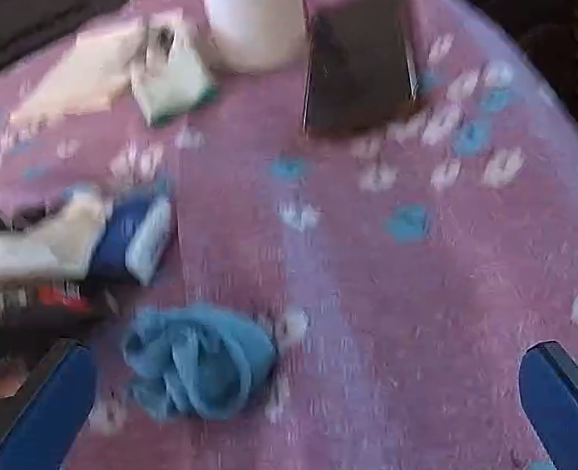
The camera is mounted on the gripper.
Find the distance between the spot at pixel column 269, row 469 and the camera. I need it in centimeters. 18.8
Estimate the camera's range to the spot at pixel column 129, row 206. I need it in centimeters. 30.0
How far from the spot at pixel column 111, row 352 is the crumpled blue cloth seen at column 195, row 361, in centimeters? 9.0
